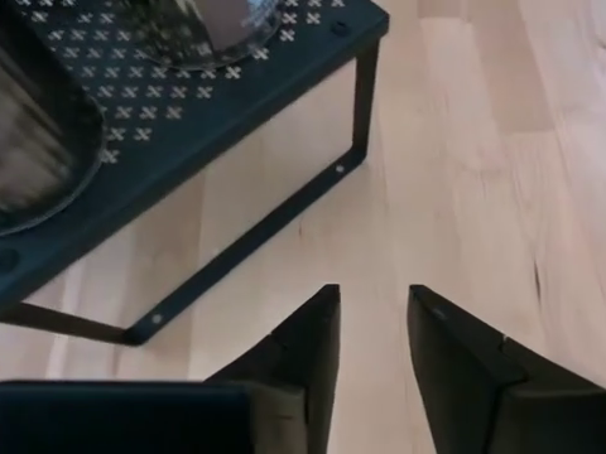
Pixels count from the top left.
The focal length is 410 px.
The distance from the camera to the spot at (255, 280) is 288 mm.
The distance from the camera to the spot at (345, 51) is 189 mm.
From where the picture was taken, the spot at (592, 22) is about 351 mm away.
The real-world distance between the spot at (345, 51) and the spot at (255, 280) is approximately 164 mm.
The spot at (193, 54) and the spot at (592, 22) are 372 mm apart.
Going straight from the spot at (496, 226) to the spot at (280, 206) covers 158 mm.
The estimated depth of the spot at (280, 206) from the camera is 306 mm.
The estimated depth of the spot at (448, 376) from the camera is 74 mm.
